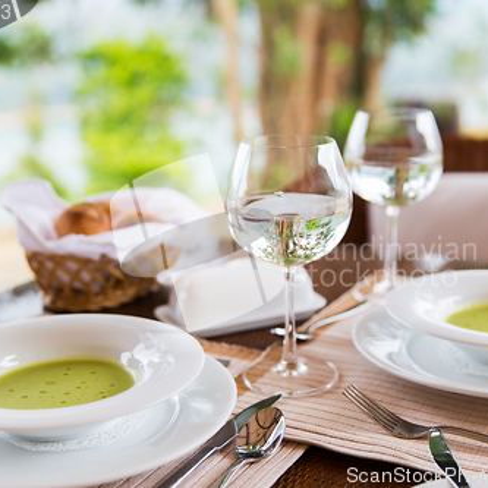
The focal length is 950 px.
please estimate depth for the wicker basket
Answer in mm. Answer in JSON.

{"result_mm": 965}

How much is the width of the wine glass at (287, 232)? Answer in mm. Answer in JSON.

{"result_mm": 94}

From end to end, how long is the wine glass at (287, 232)? Answer in mm. Answer in JSON.

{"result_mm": 211}

The white napkin at (107, 244) — depth? Answer in mm. Answer in JSON.

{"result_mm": 955}

